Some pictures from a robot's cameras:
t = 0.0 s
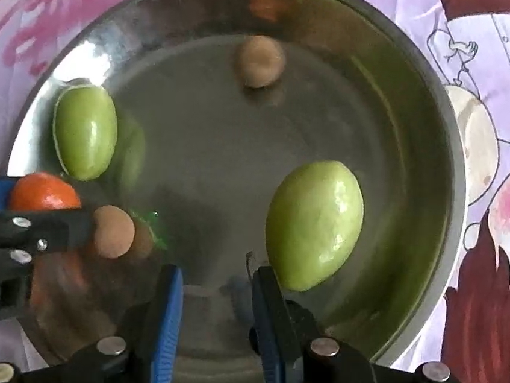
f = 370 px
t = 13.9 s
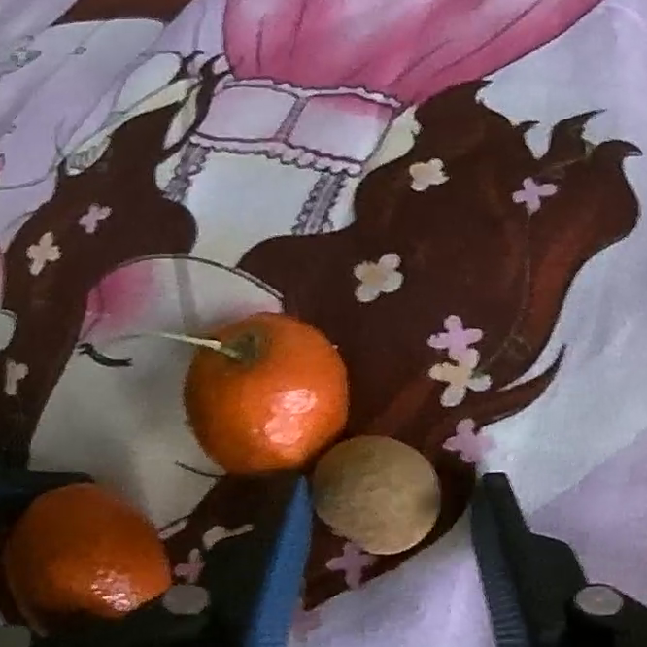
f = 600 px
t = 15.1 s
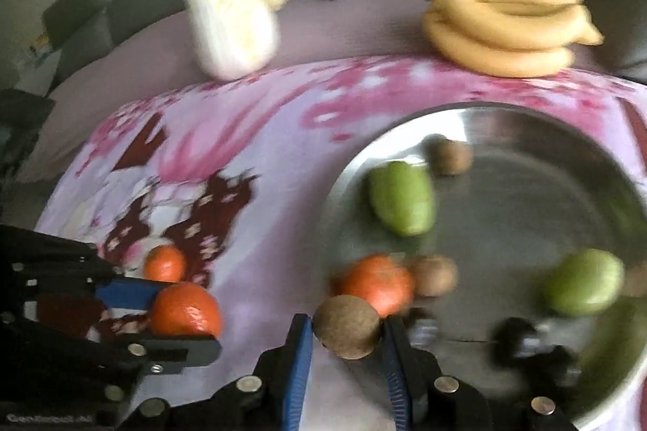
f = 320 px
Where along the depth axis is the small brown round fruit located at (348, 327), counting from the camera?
11.6 centimetres.
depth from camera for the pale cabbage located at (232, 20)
31.5 centimetres.
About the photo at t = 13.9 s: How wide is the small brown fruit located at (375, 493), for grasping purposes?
2.8 centimetres.
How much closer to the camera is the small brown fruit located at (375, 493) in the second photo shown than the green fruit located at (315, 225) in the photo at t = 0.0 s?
2.0 centimetres.
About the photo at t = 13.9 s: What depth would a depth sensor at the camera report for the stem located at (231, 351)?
12.4 centimetres.
